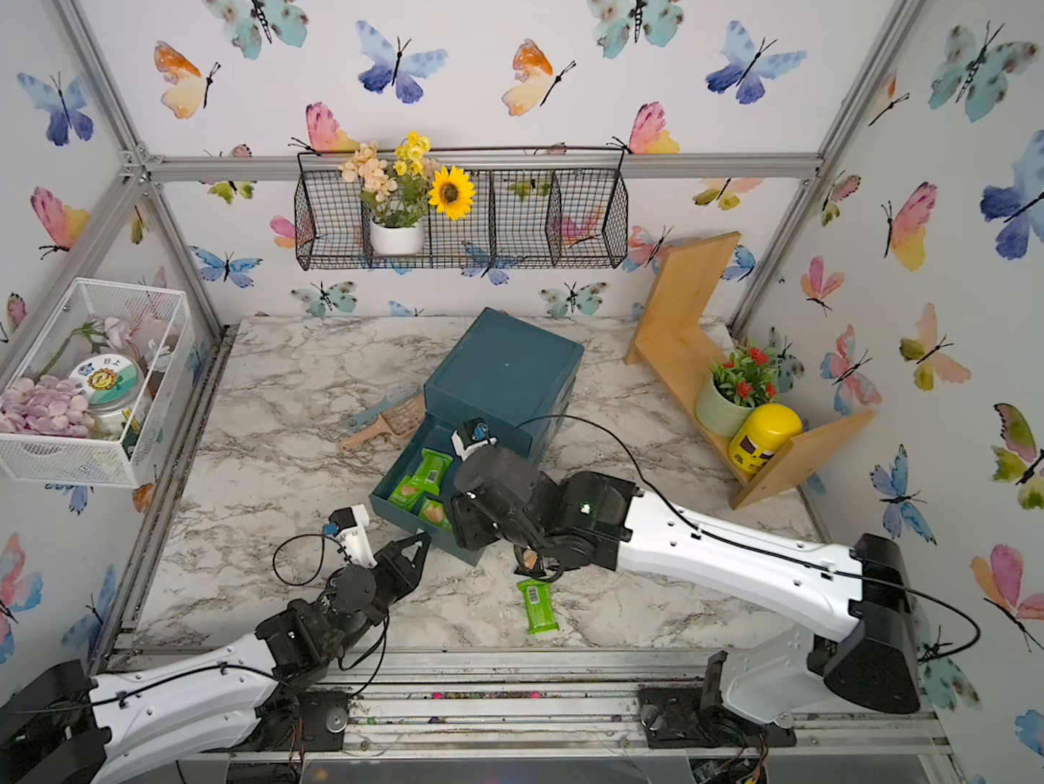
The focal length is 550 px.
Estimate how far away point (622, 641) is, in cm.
82.3
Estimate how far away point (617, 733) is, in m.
0.746
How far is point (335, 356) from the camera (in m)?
1.181
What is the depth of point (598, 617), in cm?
84.1
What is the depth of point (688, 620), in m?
0.841
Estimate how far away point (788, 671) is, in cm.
52.6
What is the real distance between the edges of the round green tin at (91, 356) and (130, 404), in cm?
8.5
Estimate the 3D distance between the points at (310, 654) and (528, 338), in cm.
55.6
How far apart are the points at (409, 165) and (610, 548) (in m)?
0.619
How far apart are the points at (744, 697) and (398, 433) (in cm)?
65.4
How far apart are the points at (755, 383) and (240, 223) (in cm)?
96.5
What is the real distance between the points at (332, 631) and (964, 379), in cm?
85.1
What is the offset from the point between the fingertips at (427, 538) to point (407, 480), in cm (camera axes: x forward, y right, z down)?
6.7, -3.4, -7.4
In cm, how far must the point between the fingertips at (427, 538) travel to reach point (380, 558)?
10.9
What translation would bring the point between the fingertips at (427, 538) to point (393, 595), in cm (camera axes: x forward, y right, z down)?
-9.5, -4.0, 4.7
